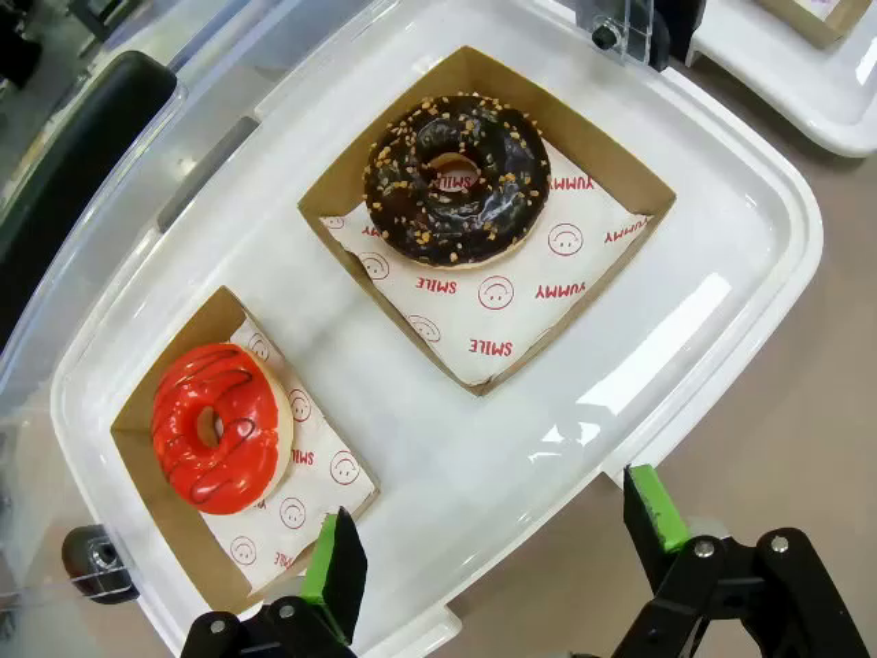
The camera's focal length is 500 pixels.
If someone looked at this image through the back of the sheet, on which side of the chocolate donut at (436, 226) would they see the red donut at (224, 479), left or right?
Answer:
right
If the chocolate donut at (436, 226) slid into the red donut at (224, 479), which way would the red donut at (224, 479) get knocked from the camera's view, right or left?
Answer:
left
